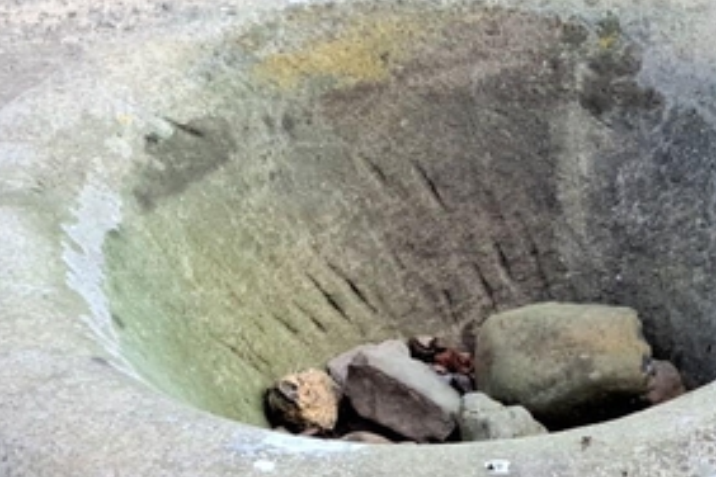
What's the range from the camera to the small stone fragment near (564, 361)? 126.6cm
